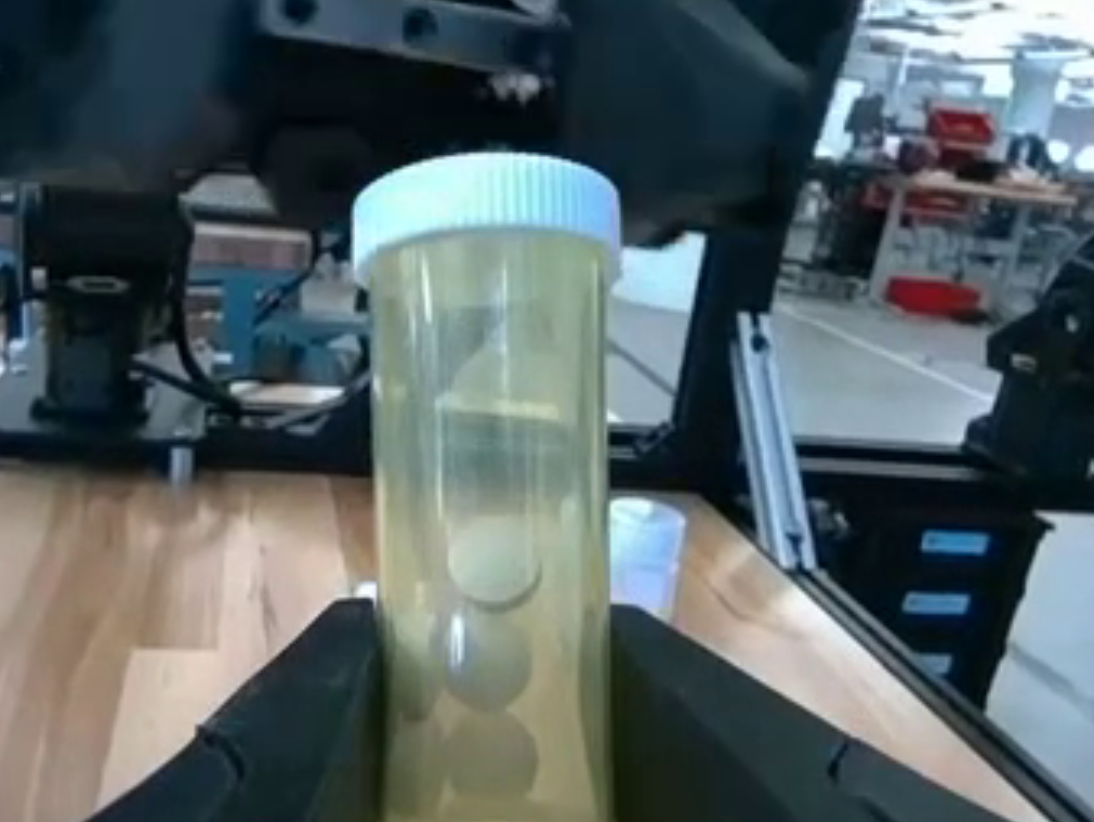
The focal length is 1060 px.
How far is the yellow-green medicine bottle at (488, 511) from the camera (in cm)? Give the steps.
Physical size ~ 2.1 cm
Edges: (374, 511), (605, 511)
Size in pixels = 605 - 374 = 231 px
Distance from the camera = focal length * physical size / size in pixels = 1060 * 2.1 / 231 = 9.6 cm
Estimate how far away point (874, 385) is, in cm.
376.4
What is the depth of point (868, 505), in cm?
64.6
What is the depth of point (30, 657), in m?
0.383
